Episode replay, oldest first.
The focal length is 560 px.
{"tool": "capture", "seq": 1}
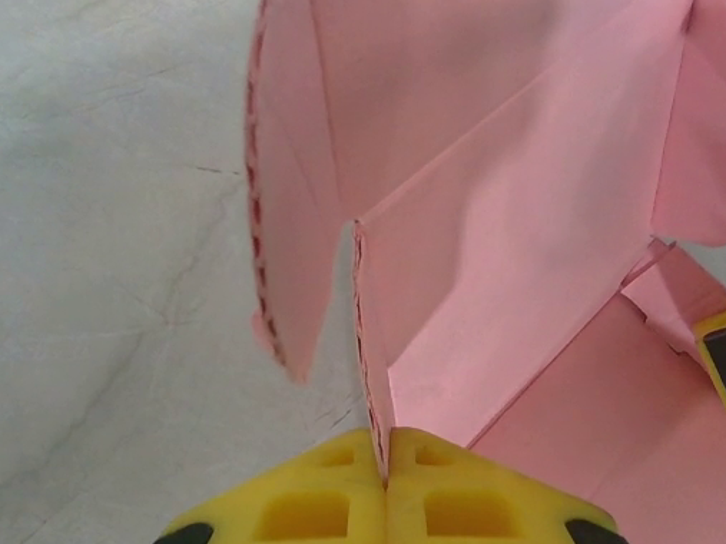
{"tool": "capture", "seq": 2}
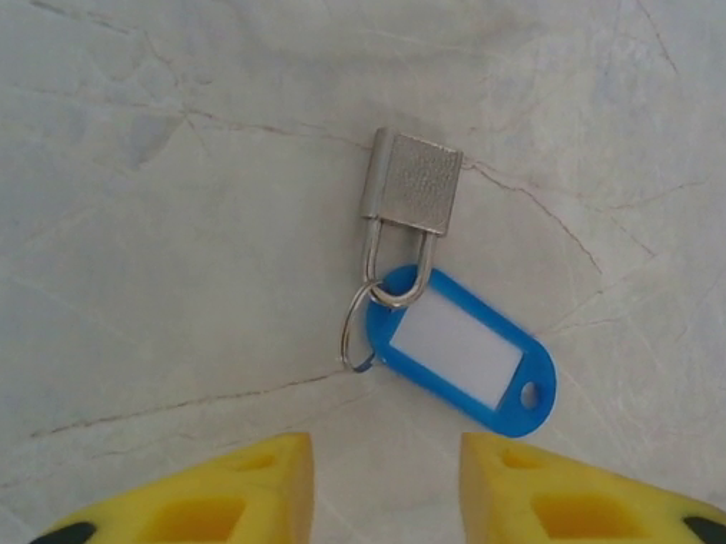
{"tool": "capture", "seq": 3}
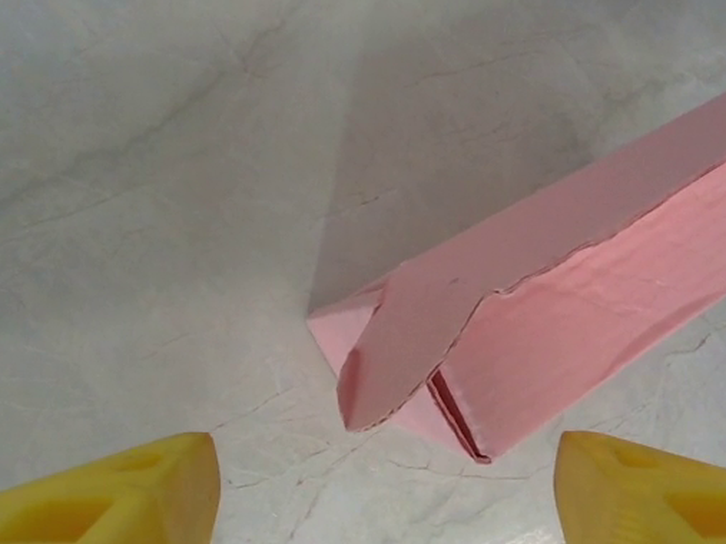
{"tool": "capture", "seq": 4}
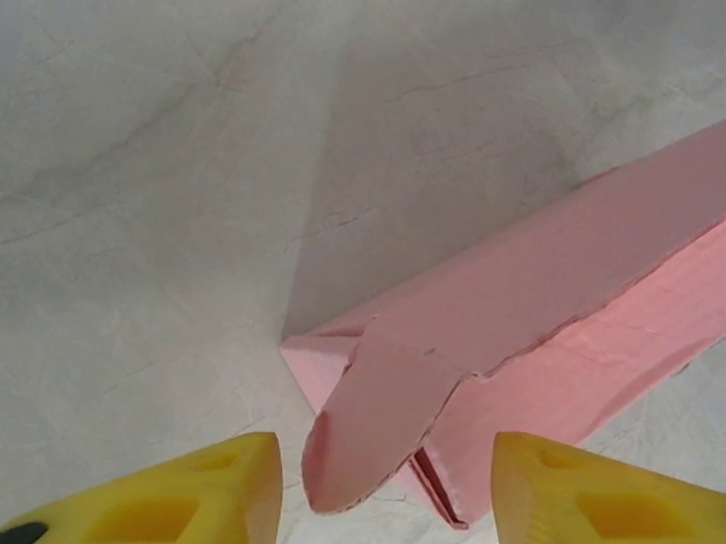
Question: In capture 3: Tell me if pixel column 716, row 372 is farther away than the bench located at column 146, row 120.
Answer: Yes

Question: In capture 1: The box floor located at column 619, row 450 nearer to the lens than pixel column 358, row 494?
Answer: No

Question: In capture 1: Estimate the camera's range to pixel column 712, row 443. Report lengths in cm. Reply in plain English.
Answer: About 21.9 centimetres.

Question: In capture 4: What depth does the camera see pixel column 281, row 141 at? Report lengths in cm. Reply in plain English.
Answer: 21.5 centimetres, roughly.

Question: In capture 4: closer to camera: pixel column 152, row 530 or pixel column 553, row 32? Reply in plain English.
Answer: Pixel column 152, row 530 is in front.

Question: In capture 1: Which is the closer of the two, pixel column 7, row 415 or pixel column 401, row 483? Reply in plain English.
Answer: pixel column 401, row 483

